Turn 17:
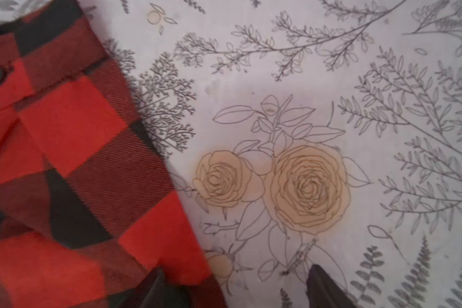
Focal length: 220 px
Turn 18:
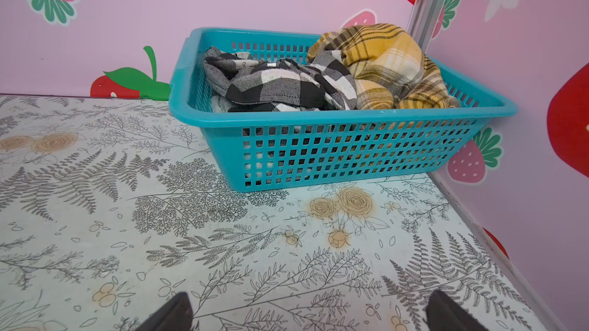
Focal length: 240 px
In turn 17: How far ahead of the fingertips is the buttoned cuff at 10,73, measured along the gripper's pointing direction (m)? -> roughly 0.058 metres
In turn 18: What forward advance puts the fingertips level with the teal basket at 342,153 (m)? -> roughly 0.170 metres
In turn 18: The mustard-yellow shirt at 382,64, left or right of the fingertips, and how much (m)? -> right: 0.100 metres
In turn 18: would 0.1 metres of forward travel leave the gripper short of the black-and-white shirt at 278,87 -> yes
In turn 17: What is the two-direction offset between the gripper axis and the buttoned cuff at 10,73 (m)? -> left: 0.114 metres, then up: 0.071 metres
